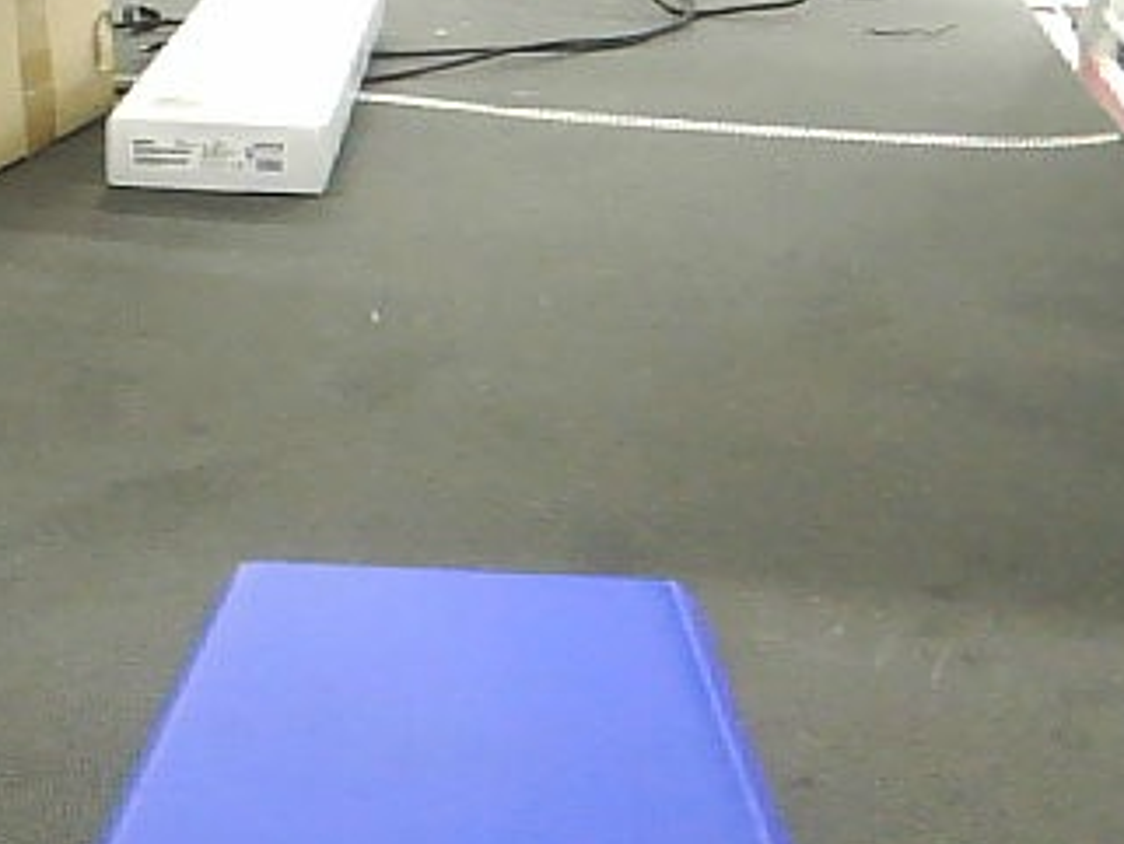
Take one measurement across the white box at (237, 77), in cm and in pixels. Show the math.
Real span ≈ 14.5 cm
Endpoints: (144, 72), (358, 84)
Span in pixels = √((358 - 144)² + (84 - 72)²) = 214 px
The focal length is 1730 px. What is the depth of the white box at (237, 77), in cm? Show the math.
Depth = focal length · real span / span in pixels = 1730 · 14.5 / 214 = 117.2 cm
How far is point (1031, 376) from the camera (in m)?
0.854
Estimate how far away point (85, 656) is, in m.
0.592
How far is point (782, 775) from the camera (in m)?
0.540
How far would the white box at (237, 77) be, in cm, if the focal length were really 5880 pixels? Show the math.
Depth = focal length · real span / span in pixels = 5880 · 14.5 / 214 = 398.4 cm
